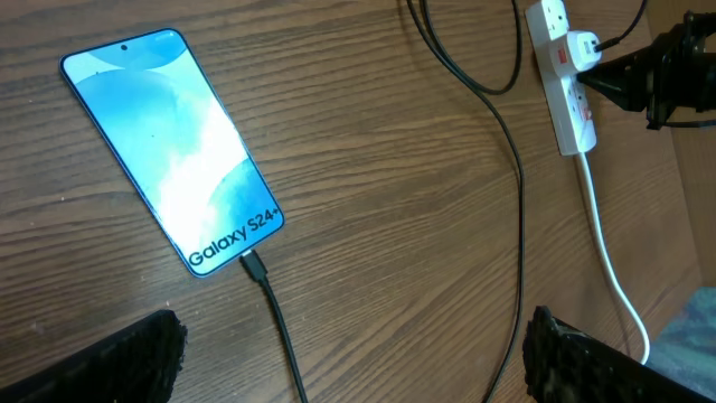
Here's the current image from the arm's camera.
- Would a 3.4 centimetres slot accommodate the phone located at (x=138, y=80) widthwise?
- no
